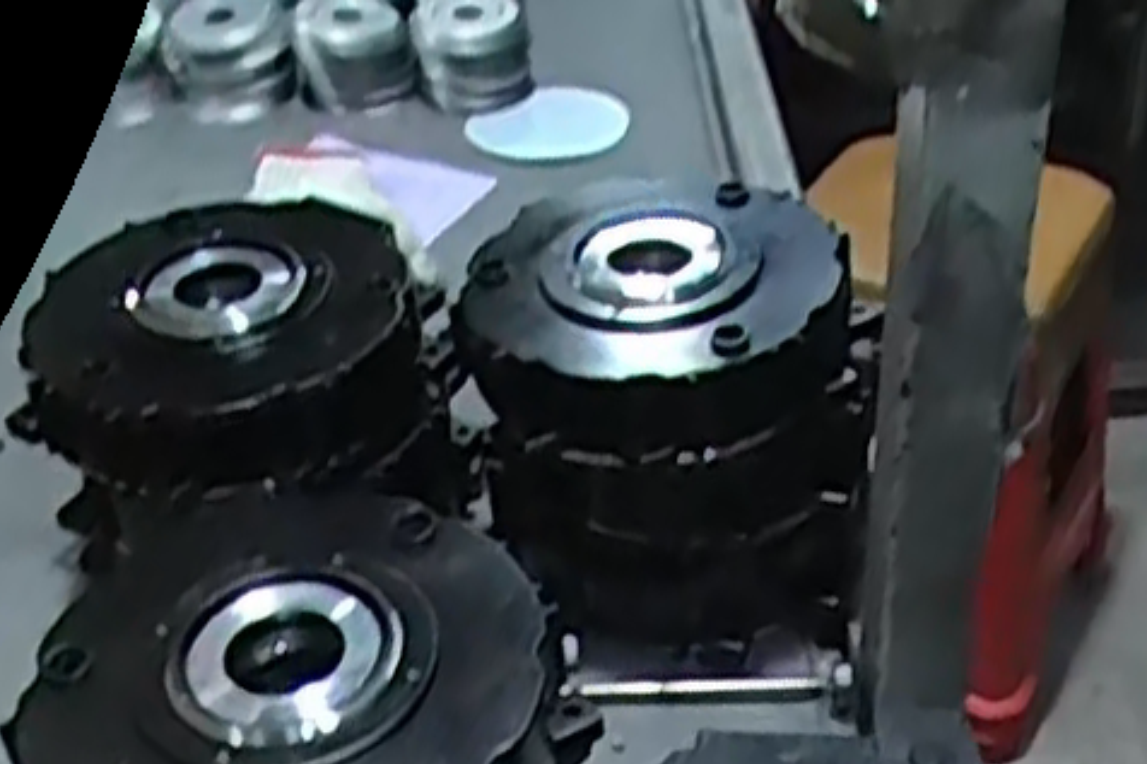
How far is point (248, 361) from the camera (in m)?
0.655
